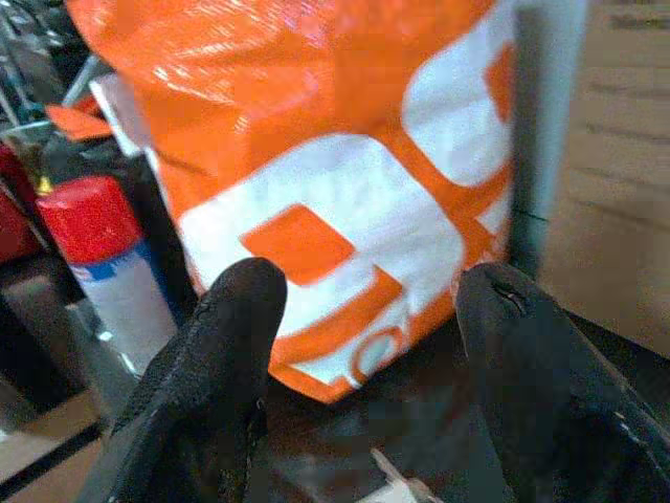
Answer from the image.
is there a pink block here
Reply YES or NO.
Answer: NO
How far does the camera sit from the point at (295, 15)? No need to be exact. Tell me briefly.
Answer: The estimated depth of the point at (295, 15) from the camera is 10 in.
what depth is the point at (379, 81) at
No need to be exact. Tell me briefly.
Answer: The z-distance from the camera to the point at (379, 81) is 11 in.
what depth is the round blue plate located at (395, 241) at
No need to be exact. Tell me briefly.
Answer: This image doesn't seem to have a round blue plate in it.
